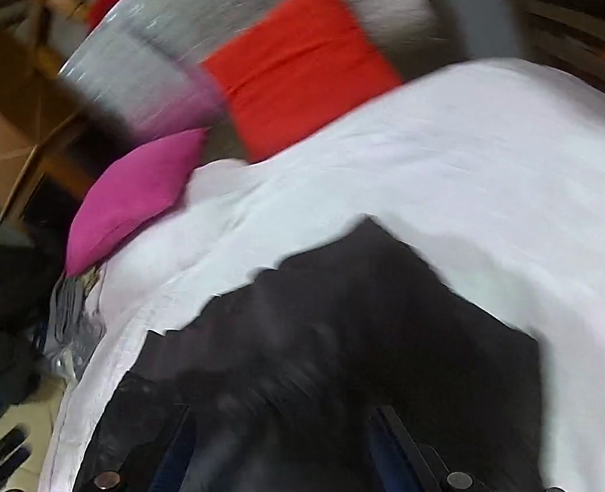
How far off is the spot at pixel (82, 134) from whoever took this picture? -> 37.2 in
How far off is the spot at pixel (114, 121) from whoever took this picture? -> 38.4 in
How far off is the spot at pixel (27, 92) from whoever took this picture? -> 32.1 in
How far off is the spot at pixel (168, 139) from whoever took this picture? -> 31.9 in
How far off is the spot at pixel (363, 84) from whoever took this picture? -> 26.9 in
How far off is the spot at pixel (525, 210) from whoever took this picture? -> 11.0 in
